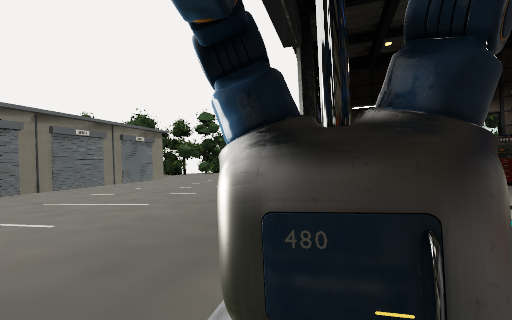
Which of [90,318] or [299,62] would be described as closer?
[90,318]

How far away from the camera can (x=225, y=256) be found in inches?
13.57

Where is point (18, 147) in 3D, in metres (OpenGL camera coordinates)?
(-11.789, 0.620, -13.129)

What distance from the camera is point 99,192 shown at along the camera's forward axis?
12306 mm

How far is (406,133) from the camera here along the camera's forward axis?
0.950 feet

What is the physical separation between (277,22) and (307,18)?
1723mm

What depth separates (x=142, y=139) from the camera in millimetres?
21272

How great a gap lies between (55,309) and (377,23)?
11629mm

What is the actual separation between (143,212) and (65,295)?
406.7cm

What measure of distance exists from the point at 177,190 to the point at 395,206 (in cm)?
1185.5

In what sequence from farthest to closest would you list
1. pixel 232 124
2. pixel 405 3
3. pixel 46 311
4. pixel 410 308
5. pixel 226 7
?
pixel 405 3, pixel 46 311, pixel 232 124, pixel 226 7, pixel 410 308

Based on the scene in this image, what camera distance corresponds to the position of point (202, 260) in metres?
2.804

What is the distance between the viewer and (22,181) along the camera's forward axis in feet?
43.564

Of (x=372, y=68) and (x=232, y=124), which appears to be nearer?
(x=232, y=124)

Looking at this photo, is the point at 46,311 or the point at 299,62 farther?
the point at 299,62

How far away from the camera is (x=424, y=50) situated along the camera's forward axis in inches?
14.14

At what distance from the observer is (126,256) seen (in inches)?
119.82

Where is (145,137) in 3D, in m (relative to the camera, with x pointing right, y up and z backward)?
(-9.033, 1.839, -21.621)

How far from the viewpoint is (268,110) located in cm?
39.7

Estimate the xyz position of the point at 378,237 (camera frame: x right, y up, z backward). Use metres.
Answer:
(0.126, -0.080, -0.273)

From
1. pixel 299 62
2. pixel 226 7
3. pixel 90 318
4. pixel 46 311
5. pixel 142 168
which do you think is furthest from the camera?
pixel 142 168

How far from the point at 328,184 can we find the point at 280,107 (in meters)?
0.161

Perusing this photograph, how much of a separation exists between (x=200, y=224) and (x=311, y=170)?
450.7 cm
